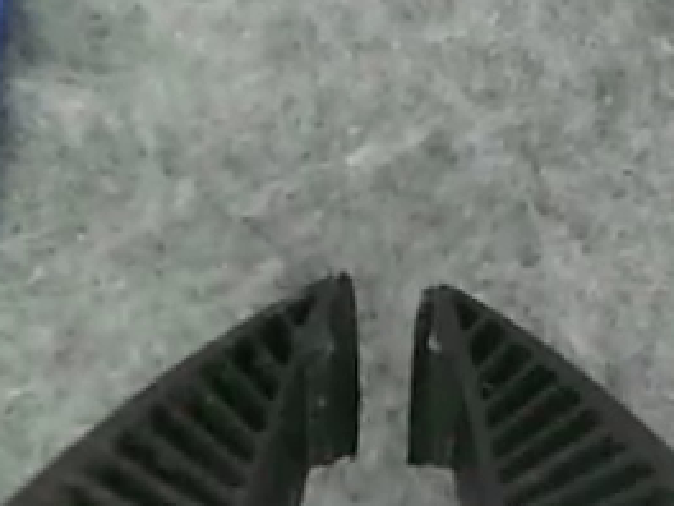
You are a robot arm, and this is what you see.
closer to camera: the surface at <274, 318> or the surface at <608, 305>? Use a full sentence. Between the surface at <608, 305> and the surface at <274, 318>, the nearer to the camera turns out to be the surface at <274, 318>.
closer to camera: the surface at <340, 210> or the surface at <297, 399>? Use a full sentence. Between the surface at <297, 399> and the surface at <340, 210>, the nearer to the camera turns out to be the surface at <297, 399>.
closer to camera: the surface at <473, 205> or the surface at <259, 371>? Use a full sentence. Between the surface at <259, 371> and the surface at <473, 205>, the nearer to the camera turns out to be the surface at <259, 371>.
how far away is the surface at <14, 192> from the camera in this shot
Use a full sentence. The surface at <14, 192> has a depth from the camera of 125 mm.
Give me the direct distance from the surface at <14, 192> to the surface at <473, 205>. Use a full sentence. distance from the surface at <14, 192> to the surface at <473, 205> is roughly 50 mm
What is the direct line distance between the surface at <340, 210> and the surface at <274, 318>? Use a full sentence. The Euclidean distance from the surface at <340, 210> to the surface at <274, 318> measures 20 mm.
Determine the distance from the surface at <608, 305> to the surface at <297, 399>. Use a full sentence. The real-world distance between the surface at <608, 305> and the surface at <297, 399> is approximately 46 mm.
